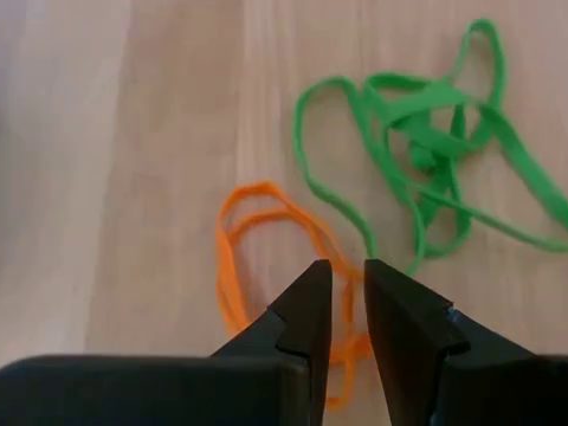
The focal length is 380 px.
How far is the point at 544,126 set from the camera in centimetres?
12.5

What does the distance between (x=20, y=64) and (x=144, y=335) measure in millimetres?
121

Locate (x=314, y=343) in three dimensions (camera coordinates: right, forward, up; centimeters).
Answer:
(0.5, 6.2, -2.1)

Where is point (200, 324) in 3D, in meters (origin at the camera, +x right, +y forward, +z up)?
(-0.026, 0.123, -0.035)

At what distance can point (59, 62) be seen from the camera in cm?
15.9

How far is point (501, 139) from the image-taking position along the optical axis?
0.12 m

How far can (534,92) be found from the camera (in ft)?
0.42

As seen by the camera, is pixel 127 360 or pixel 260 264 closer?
pixel 127 360

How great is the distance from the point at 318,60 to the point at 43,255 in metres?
0.12

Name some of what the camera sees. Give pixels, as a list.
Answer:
- orange band (241, 255)

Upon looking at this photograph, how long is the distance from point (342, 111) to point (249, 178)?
41 mm

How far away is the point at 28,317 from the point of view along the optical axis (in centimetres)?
13.1

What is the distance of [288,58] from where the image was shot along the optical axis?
146mm

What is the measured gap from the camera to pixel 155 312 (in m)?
0.13

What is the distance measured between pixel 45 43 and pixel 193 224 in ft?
0.34

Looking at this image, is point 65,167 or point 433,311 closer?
point 433,311

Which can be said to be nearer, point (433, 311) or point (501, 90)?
point (433, 311)

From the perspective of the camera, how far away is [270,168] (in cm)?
13.4
